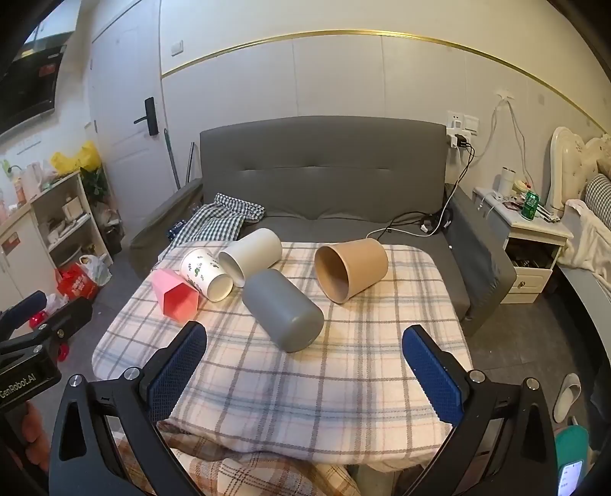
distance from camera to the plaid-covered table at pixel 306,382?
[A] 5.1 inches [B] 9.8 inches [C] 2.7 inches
B
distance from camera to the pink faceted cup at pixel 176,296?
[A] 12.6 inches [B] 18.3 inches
A
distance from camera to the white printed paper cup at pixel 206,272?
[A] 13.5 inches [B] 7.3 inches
A
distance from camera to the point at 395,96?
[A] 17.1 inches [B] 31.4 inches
B
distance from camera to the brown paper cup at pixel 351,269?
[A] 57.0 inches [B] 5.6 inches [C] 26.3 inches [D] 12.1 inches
D
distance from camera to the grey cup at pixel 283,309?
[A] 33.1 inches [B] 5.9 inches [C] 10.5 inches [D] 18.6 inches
C
